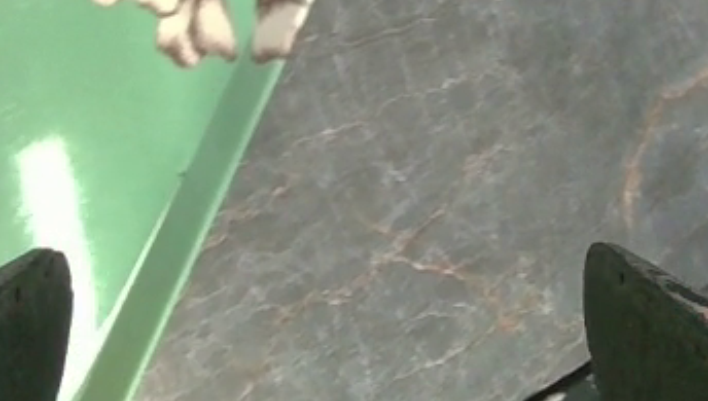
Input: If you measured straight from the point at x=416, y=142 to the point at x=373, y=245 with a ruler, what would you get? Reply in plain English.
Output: That's roughly 5.2 cm.
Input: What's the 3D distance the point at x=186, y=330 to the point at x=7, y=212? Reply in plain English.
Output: 8.3 cm or so.
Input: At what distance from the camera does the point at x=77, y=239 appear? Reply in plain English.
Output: Estimated at 31.8 cm.
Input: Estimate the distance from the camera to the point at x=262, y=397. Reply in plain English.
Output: I'd say 36.5 cm.
